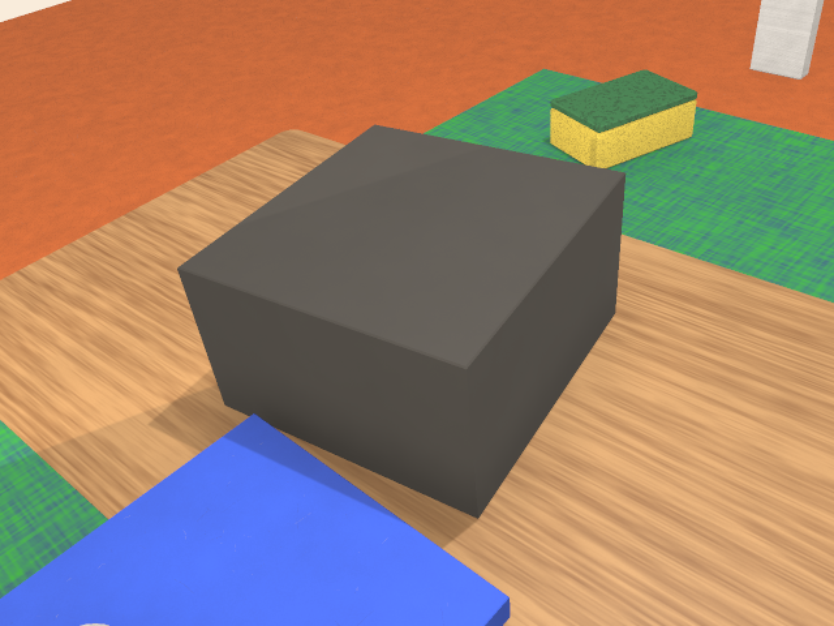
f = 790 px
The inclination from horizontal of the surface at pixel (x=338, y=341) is 90 degrees.
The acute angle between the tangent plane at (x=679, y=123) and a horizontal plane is 90 degrees.
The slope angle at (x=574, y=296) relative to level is 90 degrees.
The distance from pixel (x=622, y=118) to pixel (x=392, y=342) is 35.7 cm.
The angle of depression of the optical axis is 38 degrees.
